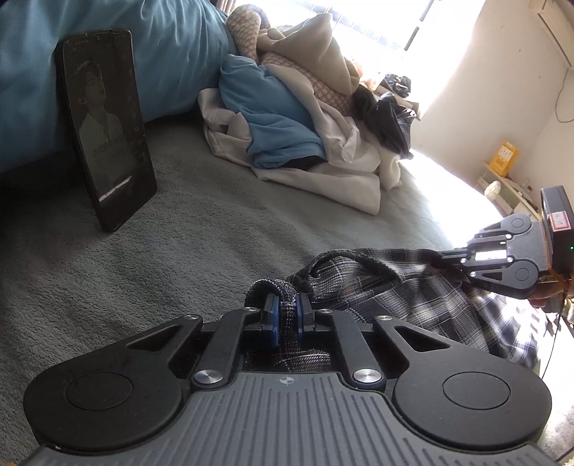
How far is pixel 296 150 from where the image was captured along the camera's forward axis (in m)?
0.319

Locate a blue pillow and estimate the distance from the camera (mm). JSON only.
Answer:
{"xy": [161, 54], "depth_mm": 202}

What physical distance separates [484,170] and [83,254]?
2.412 metres

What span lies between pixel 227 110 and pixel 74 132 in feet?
0.754

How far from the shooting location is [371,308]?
0.638 feet

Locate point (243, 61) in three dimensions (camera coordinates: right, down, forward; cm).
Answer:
(-6.3, -25.2, 32.4)

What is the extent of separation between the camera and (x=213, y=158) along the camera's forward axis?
308 mm

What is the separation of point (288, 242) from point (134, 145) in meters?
0.168

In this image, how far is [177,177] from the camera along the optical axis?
10.20 inches

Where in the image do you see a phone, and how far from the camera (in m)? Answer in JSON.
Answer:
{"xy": [107, 125], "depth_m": 0.159}

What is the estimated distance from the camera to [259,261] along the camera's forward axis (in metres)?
0.224

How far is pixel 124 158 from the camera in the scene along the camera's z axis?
7.37 inches

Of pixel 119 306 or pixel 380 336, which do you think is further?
pixel 119 306

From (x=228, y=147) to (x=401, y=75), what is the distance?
7.501 feet

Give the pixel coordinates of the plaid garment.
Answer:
(412, 294)

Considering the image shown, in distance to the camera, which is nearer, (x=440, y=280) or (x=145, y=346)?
(x=145, y=346)

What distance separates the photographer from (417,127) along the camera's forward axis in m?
1.625

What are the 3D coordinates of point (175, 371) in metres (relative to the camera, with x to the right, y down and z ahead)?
(-0.033, 0.040, 0.067)

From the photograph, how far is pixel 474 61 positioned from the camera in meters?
1.240

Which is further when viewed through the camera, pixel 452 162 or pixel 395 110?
pixel 452 162
